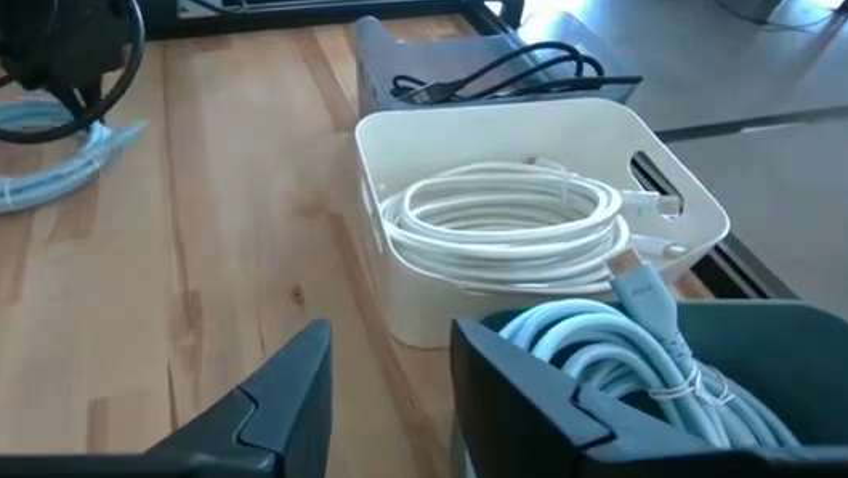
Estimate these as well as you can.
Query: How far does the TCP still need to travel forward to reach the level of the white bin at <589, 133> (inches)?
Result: Looking down the gripper's axis, the fingertips are behind the white bin at <589, 133> by 11.1 in.
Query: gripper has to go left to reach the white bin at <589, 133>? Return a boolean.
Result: false
